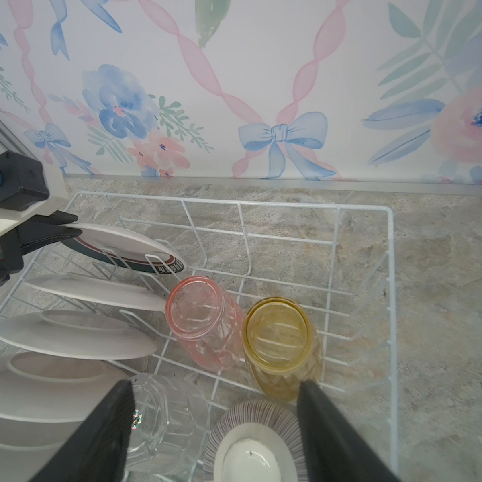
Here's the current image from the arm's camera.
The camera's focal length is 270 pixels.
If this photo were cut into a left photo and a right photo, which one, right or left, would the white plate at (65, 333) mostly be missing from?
Right
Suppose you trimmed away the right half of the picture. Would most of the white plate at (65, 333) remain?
Yes
